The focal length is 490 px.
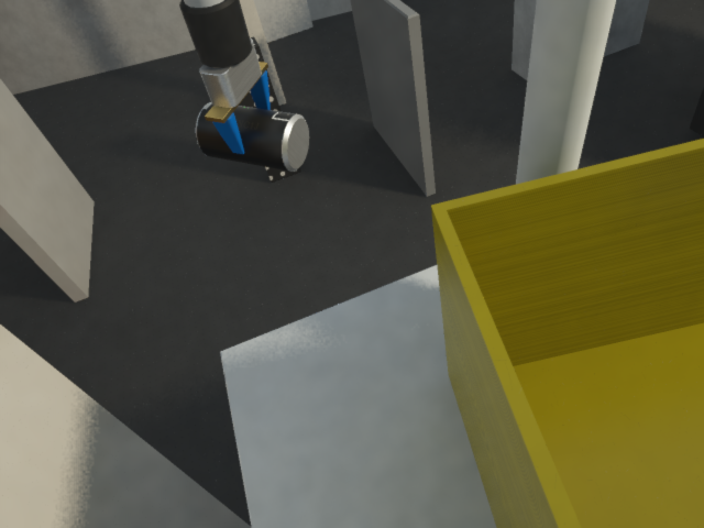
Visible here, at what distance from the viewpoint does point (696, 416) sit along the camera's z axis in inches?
16.03

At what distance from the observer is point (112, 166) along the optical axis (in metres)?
2.066

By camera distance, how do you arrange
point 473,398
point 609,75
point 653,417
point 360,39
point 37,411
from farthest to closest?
point 609,75 > point 360,39 > point 37,411 > point 653,417 > point 473,398

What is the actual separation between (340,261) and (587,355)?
40.20 inches

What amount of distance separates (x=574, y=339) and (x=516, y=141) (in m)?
1.347

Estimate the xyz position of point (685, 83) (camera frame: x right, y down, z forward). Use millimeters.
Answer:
(1143, -619, 1690)

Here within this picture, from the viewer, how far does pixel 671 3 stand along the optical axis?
2.067m

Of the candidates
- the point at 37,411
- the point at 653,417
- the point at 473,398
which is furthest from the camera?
the point at 37,411

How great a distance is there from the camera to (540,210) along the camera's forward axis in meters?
0.325

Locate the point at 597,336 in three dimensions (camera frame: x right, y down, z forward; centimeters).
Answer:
(22.4, 6.6, 45.0)

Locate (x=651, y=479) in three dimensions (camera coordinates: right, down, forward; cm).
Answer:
(23.3, 16.7, 38.3)

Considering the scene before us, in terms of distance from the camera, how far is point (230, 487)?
1.060 metres

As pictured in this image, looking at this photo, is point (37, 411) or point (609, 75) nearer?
point (37, 411)

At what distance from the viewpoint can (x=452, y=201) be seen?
1.040 ft

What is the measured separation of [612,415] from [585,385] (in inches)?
1.25

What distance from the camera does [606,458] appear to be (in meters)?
0.399

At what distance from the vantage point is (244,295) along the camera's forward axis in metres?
1.428

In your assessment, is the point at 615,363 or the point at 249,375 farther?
the point at 249,375

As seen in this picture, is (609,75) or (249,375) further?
(609,75)

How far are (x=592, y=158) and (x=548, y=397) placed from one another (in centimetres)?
130.4

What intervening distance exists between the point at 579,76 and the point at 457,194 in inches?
49.15

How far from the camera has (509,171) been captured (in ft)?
5.133

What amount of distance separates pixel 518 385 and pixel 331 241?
1295 millimetres
